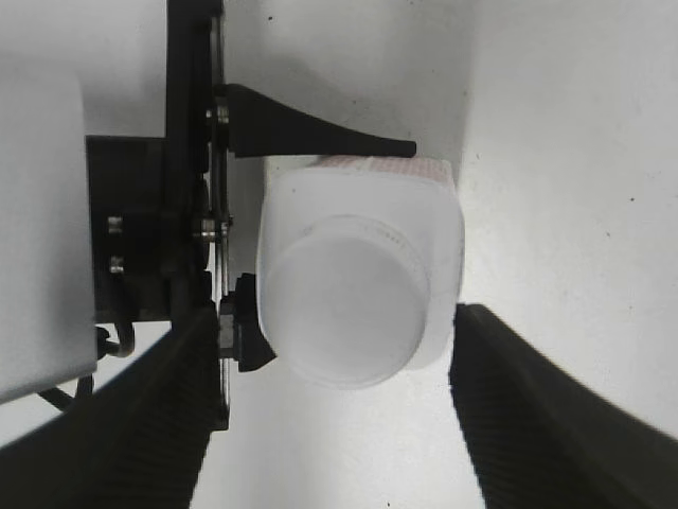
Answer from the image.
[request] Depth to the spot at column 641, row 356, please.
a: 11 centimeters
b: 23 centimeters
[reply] b: 23 centimeters
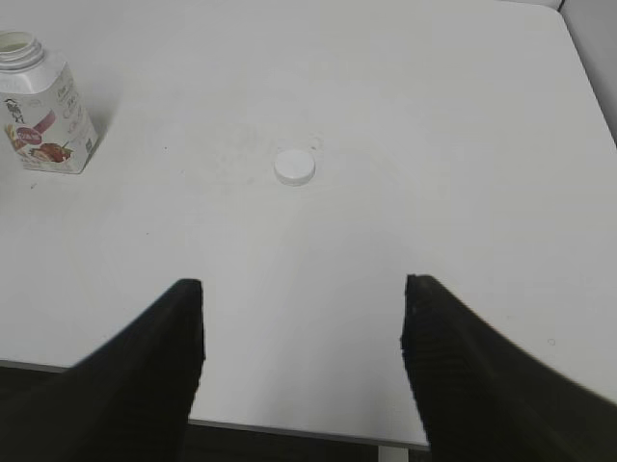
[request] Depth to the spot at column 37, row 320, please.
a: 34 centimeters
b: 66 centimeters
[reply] a: 34 centimeters
